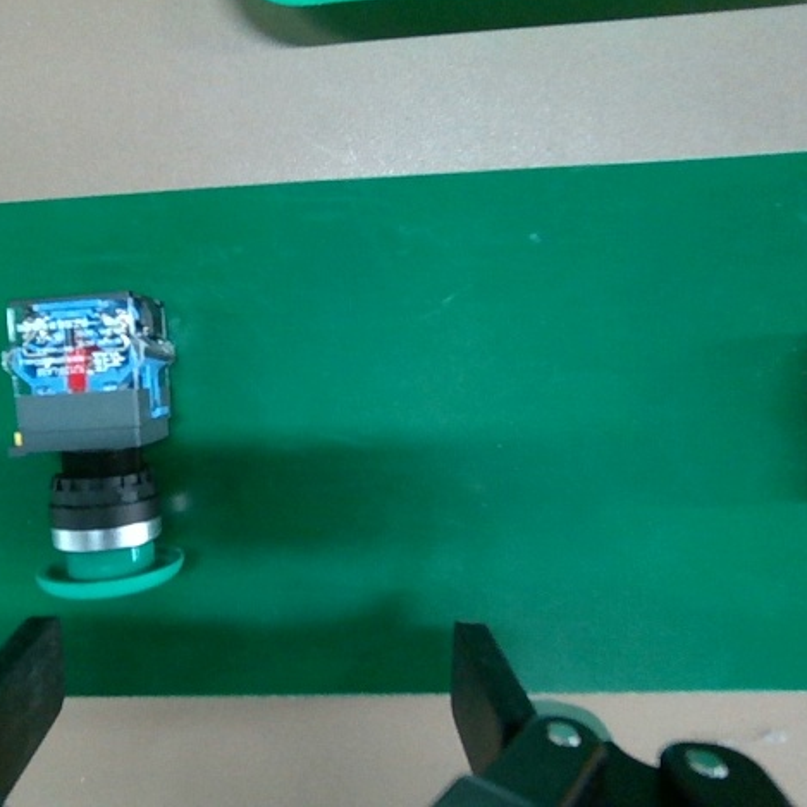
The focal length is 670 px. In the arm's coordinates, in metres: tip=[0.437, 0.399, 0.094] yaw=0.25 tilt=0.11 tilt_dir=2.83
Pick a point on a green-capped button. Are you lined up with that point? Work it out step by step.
Green-capped button: pixel (88, 429)
Where the gripper would land: (278, 596)
Gap right in the picture ≈ -0.047 m
Gap up in the picture ≈ 0.052 m
Picture right, in the arm's axes = (cos(yaw), sin(yaw)) = (cos(0.25), sin(0.25)) = (0.969, 0.247)
Picture up, in the arm's axes = (-sin(yaw), cos(yaw)) = (-0.247, 0.969)
Move = gap right · picture right + gap up · picture up = -0.047 · (0.969, 0.247) + 0.052 · (-0.247, 0.969) = (-0.058, 0.039) m
Target = tip + move = (0.437, 0.399) + (-0.058, 0.039) = (0.379, 0.438) m
Length of the move = √((-0.058)² + 0.039²) = 0.070 m
Lined up (within 0.02 m)? 0.070 ≥ 0.02, so no
